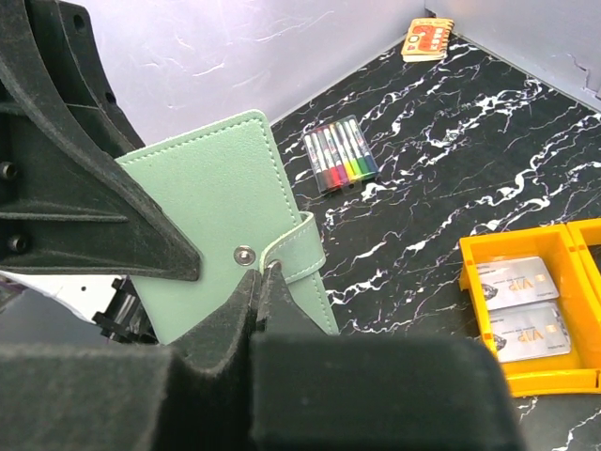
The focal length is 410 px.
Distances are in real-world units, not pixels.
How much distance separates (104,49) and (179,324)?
1.899 feet

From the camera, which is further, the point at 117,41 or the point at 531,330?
the point at 117,41

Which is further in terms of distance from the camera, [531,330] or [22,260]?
[531,330]

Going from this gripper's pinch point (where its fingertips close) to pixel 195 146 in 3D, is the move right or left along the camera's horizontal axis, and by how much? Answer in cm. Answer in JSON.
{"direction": "left", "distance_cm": 2.5}

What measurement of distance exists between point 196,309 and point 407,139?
61.1cm

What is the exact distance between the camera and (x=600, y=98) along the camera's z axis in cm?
65.0

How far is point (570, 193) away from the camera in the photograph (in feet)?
1.935

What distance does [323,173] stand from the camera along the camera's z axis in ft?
2.309

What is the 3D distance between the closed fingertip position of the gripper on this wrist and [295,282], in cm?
2.3

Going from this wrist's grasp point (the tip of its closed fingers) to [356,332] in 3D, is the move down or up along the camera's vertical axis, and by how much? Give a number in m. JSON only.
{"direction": "down", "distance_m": 0.127}

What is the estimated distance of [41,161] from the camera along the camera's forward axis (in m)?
0.148

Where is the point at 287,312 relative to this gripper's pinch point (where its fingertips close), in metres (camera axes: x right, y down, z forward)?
(0.011, 0.002, -0.051)

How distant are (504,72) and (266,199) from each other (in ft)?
2.414

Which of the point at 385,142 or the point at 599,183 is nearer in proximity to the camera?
the point at 599,183

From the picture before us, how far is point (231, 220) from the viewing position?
160mm

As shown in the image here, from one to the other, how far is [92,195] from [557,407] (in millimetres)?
528

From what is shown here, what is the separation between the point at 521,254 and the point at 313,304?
1.505 ft

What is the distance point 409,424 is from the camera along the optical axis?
29 millimetres

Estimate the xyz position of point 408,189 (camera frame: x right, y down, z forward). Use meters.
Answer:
(0.172, -0.058, 0.659)

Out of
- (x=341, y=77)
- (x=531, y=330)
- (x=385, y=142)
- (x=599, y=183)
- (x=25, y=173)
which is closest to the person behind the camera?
(x=25, y=173)

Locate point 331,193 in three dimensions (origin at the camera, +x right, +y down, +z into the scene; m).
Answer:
(0.052, -0.055, 0.692)

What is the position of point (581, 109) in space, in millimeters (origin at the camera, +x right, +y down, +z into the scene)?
(443, -183, 657)

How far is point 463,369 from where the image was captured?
0.032 m

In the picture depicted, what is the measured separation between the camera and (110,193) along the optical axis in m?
0.152

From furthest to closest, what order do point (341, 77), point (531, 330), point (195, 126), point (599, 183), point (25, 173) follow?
point (341, 77) → point (195, 126) → point (599, 183) → point (531, 330) → point (25, 173)

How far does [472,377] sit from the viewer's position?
32mm

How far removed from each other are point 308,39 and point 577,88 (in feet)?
1.535
